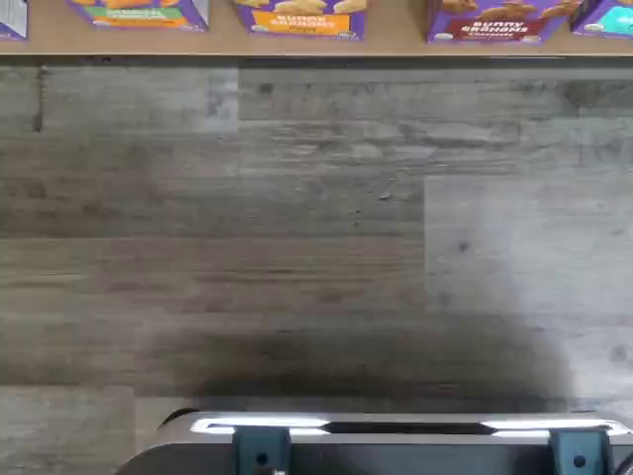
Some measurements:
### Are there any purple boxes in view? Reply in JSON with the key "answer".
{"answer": "yes"}

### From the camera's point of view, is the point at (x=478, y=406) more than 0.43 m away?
yes

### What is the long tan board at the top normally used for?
holding items on display

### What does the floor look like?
The floor is covered in greyish-brown wood-look planks.

